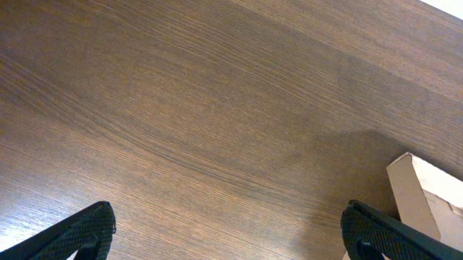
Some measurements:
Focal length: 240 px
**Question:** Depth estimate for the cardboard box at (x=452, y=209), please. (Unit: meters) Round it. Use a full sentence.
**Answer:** The depth of the cardboard box at (x=452, y=209) is 0.37 metres.

